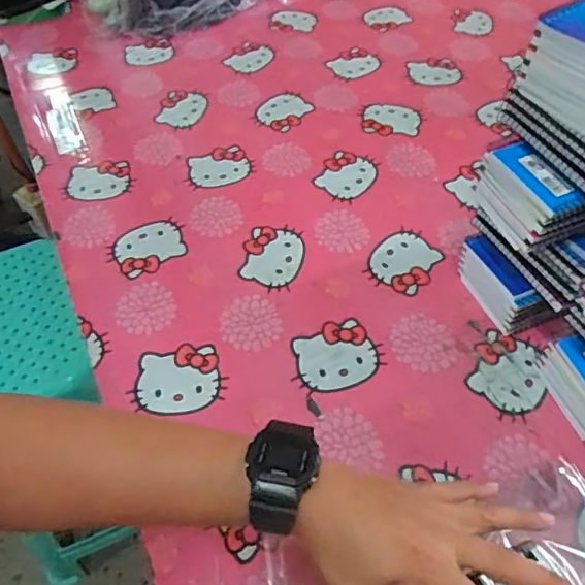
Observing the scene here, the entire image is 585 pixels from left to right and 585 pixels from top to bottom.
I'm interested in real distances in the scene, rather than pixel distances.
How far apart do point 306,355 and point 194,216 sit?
23.7 centimetres

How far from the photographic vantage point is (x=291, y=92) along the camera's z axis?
843 millimetres

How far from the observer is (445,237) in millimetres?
655

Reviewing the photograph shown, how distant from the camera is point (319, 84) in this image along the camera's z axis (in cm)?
85.3

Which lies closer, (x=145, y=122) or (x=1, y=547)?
(x=145, y=122)

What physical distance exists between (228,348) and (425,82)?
0.527 meters

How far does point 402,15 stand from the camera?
95.8 centimetres

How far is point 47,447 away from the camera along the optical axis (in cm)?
34.5

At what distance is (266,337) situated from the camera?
589mm

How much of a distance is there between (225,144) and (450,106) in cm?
32.6

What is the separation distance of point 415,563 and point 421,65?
749 mm

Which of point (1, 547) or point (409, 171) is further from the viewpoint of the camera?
point (1, 547)

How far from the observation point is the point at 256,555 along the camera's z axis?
470 millimetres

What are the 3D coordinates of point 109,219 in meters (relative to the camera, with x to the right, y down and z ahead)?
(-0.222, -0.090, 0.712)

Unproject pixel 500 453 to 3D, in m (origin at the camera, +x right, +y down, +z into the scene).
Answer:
(0.181, 0.139, 0.503)

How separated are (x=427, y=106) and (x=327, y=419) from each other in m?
0.497

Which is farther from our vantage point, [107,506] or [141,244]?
[141,244]

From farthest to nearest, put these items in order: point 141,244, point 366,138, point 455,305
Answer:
point 366,138 > point 141,244 > point 455,305

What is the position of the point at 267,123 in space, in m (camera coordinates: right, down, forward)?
(-0.035, -0.239, 0.805)

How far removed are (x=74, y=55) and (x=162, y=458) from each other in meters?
0.812

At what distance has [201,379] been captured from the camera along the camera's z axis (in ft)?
1.860

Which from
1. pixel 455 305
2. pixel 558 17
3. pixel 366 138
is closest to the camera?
pixel 558 17

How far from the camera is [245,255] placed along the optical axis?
653 mm
